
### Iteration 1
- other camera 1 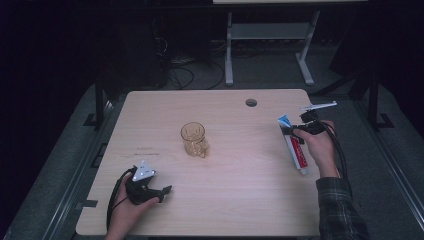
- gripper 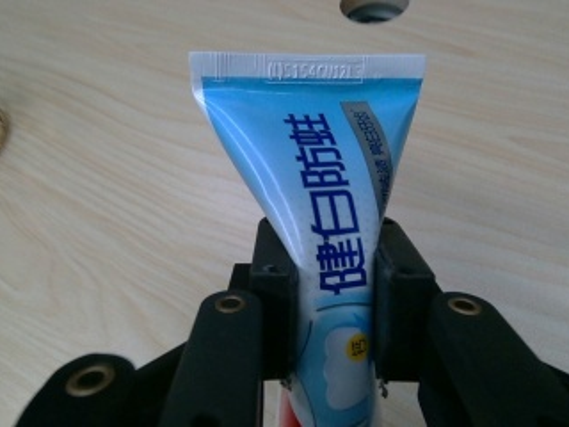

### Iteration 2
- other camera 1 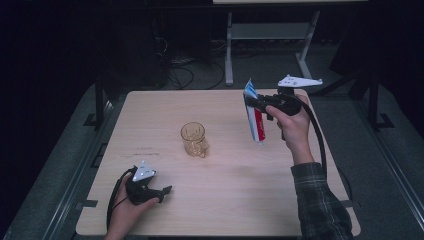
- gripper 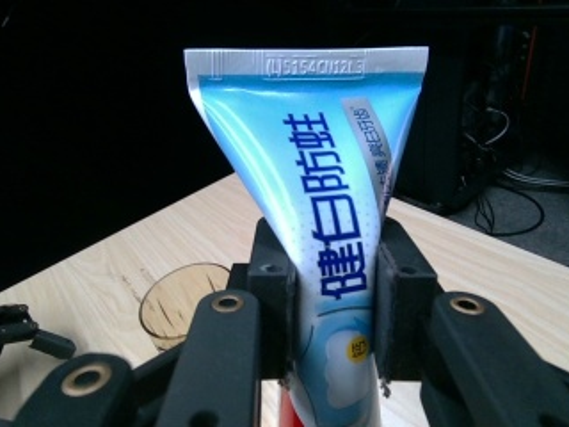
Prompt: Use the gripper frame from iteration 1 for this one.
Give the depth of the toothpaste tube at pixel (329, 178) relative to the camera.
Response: 8.5 cm

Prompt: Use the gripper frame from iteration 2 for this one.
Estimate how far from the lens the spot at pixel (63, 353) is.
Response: 38.7 cm

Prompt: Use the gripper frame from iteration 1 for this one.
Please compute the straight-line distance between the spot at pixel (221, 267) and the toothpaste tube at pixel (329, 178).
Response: 13.2 cm

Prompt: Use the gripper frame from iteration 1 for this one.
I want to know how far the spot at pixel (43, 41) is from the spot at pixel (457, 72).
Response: 33.7 cm

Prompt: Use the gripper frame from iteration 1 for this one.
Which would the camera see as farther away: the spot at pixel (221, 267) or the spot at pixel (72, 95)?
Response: The spot at pixel (72, 95)

